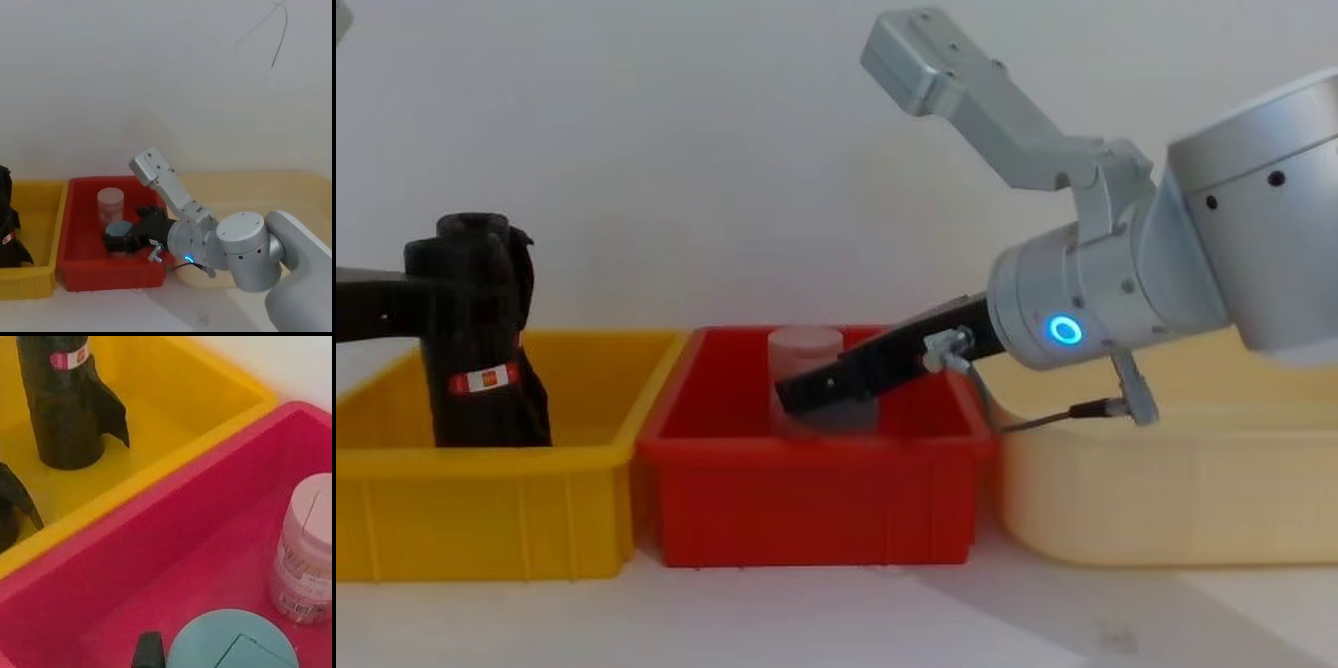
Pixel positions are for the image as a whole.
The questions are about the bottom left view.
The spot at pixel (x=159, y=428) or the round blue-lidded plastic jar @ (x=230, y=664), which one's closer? The round blue-lidded plastic jar @ (x=230, y=664).
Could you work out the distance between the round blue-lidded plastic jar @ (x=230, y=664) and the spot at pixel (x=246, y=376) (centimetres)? It's about 21.5 cm.
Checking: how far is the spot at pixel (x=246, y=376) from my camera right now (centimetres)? Maybe 31.4 cm.
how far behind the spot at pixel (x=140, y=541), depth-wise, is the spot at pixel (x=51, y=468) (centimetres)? Something like 10.0 cm.
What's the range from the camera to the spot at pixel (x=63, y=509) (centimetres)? Approximately 31.9 cm.
